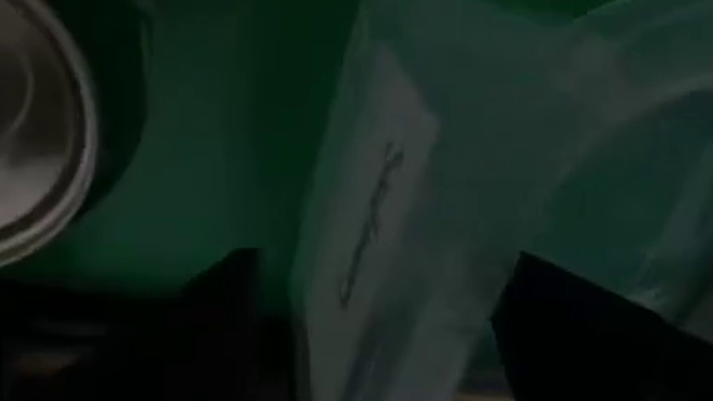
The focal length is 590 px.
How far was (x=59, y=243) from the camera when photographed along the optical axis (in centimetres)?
23.1

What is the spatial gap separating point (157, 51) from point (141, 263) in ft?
0.304

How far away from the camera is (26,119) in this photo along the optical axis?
0.278 feet

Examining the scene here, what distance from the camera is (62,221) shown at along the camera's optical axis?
9.8cm

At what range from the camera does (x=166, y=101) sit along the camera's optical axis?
21.3 centimetres

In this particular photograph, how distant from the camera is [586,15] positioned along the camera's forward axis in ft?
0.806

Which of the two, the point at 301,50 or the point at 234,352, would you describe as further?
the point at 301,50

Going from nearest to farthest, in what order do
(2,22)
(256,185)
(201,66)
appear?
(2,22) < (201,66) < (256,185)

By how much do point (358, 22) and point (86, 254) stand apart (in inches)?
5.66

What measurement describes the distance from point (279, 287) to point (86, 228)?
0.292ft

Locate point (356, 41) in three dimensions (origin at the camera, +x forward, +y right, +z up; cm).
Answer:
(22.3, 0.0, 6.1)

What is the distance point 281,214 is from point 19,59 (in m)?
0.176

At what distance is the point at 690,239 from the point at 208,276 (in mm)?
295

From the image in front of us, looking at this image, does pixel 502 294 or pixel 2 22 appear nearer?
pixel 2 22

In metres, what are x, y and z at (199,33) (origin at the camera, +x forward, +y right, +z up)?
(0.204, -0.056, 0.059)

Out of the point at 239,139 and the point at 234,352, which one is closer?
the point at 234,352

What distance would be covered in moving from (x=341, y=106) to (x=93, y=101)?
0.153m

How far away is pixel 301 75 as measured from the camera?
0.223m

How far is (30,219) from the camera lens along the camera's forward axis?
0.094 metres

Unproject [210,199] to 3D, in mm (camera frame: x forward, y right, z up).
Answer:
(240, -60, 0)

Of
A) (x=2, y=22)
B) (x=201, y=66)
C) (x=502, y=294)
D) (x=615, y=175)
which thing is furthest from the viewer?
(x=615, y=175)

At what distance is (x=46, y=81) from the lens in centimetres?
8.3

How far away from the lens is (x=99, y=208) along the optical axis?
8.96 inches
